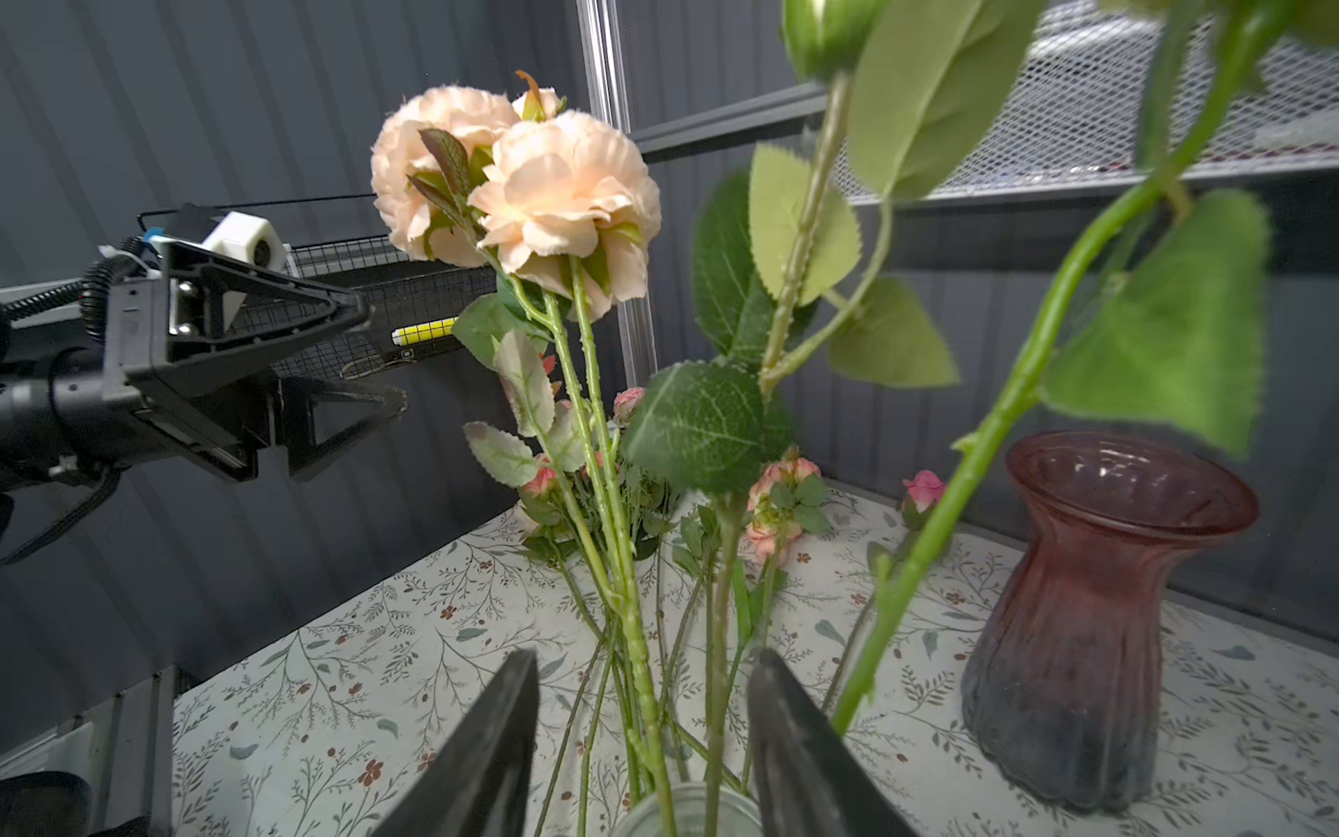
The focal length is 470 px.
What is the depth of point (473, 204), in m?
0.189
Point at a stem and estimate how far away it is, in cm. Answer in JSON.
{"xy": [797, 271], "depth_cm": 13.4}
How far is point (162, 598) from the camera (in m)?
0.513
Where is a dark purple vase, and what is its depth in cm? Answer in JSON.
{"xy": [1132, 503], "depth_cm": 27.9}
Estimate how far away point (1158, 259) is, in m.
0.074
